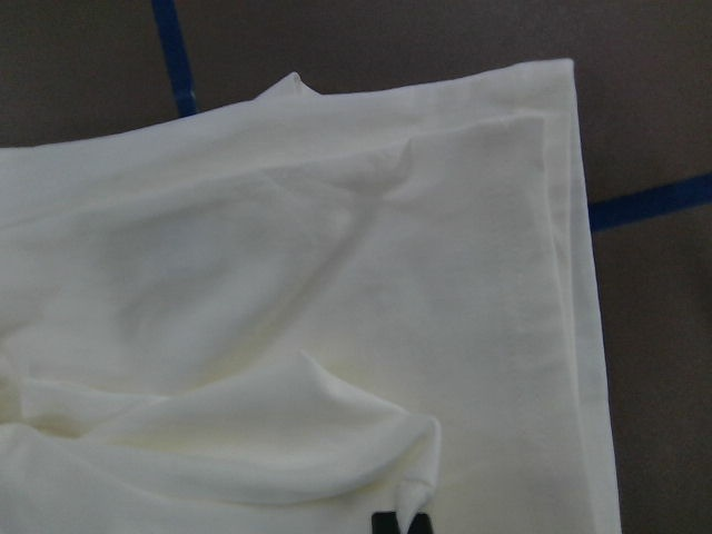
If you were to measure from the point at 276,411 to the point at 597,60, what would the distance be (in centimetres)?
17.3

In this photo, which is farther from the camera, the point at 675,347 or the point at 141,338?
the point at 141,338

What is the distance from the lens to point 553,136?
17.9 centimetres

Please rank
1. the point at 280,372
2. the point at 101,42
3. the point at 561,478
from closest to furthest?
the point at 561,478
the point at 280,372
the point at 101,42

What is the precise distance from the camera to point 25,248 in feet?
0.697

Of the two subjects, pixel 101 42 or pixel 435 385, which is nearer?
pixel 435 385

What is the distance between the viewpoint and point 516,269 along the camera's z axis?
0.179 meters

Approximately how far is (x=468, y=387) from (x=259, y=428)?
3.14 inches

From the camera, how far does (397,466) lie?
0.185 metres

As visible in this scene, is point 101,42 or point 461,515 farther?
point 101,42

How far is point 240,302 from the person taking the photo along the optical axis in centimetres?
19.4

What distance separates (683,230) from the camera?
0.177 m

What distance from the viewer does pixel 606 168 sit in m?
0.182

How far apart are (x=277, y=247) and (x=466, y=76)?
9.5 cm

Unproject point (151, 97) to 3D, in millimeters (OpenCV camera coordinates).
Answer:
(-88, -72, 219)

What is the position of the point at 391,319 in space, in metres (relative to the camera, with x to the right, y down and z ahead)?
(0.012, 0.020, 0.187)

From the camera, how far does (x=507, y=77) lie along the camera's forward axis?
0.182 m

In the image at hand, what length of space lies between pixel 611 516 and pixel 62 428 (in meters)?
0.209

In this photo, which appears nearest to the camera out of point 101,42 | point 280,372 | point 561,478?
point 561,478

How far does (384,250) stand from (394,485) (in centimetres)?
8.5

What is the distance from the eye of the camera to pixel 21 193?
217 mm

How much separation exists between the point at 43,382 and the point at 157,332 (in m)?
0.058

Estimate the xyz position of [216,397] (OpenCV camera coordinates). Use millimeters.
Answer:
(-54, 51, 199)
